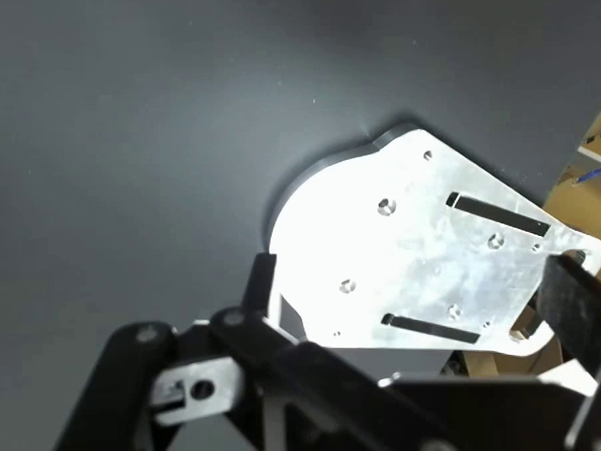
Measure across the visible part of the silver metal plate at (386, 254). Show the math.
Real span ≈ 17.0 cm
Edge pixels: (370, 347), (482, 170)
Span in the image = √((482 - 370)² + (347 - 170)²) = 209 px
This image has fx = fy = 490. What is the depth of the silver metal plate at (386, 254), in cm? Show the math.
Depth = focal length × real span / span in the image = 490 × 17.0 / 209 = 39.9 cm
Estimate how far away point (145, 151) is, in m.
0.315
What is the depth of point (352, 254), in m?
0.361
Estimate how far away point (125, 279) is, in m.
0.354
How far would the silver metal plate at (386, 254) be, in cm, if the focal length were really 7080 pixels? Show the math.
Depth = focal length × real span / span in the image = 7080 × 17.0 / 209 = 575.9 cm
